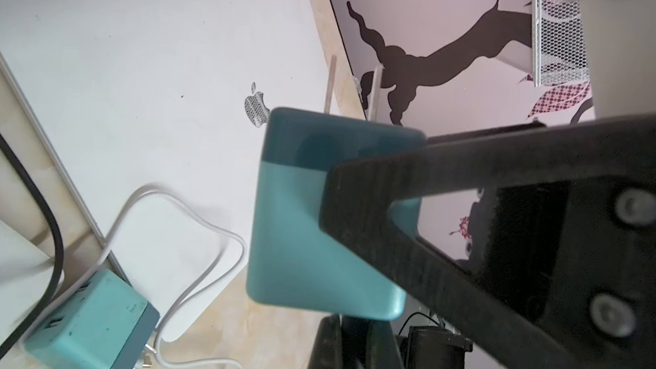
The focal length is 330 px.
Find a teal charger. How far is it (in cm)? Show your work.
Pixel: (88, 341)
Edges: (61, 305), (136, 362)
Apparent size = √((136 − 61)² + (362 − 305)²) = 94 px
Real size ≈ 4.8 cm
Distance = focal length × real size ÷ apparent size = 330 × 4.8 ÷ 94 = 16.9 cm
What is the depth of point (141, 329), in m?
0.192
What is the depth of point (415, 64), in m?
0.583
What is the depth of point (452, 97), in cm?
58.9
